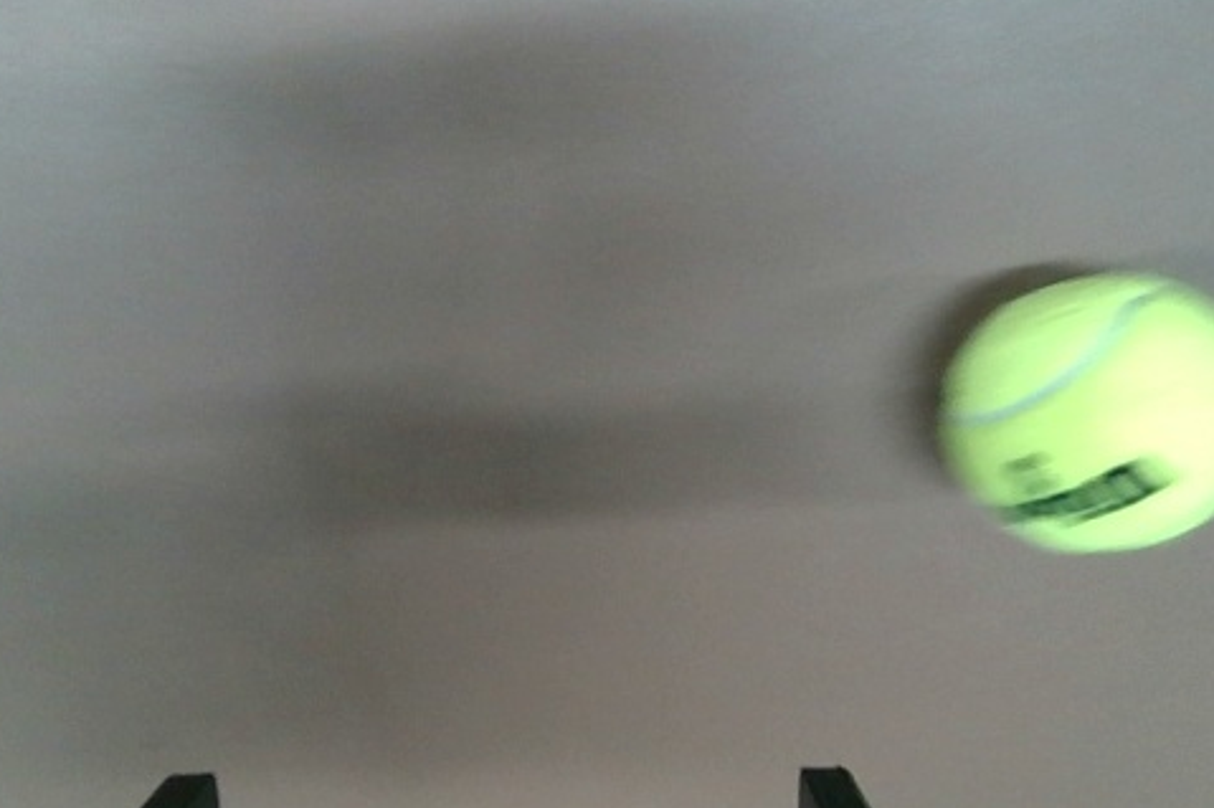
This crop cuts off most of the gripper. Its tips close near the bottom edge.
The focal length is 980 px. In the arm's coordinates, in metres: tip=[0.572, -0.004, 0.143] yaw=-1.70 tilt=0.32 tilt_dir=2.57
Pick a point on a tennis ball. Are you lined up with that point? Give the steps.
Tennis ball: at (1108, 401)
Going straight down, the gripper lands at: (602, 444)
Error right in the picture ≈ 0.116 m
Error up in the picture ≈ 0.042 m
Picture right, in the arm's axes = (cos(yaw), sin(yaw)) = (cos(-1.70), sin(-1.70)) = (-0.129, -0.992)
Picture up, in the arm's axes = (-sin(yaw), cos(yaw)) = (0.992, -0.129)
Move = error right * picture right + error up * picture up = 0.116 * (-0.129, -0.992) + 0.042 * (0.992, -0.129) = (0.027, -0.120) m
Target = tip + move = (0.572, -0.004) + (0.027, -0.120) = (0.599, -0.124) m
Length of the move = sqrt(0.027^2 + (-0.120)^2) = 0.123 m
Lined up (within 0.02 m)? 0.123 >= 0.02, so no
